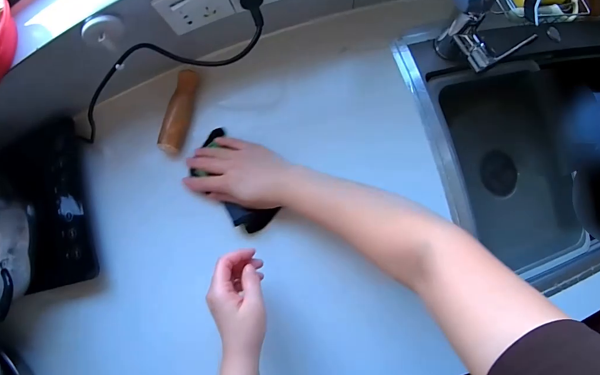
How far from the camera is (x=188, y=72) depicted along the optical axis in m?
0.518

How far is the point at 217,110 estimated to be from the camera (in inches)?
20.80

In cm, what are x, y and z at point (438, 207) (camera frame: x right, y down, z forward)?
(19.9, 2.5, 49.3)

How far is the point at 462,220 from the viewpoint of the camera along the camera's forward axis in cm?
49.8

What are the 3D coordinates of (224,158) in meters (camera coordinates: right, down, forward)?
(-0.105, -0.041, 0.495)

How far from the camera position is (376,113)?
52.1cm

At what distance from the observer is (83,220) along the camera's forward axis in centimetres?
49.8

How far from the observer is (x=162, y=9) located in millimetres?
385

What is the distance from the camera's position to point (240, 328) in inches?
14.40

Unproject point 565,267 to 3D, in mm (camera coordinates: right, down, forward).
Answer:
(472, 121, 495)

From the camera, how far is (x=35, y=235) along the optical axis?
0.462 meters

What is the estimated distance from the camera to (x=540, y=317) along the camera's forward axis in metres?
0.205

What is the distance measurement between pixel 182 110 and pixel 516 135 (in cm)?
64.9
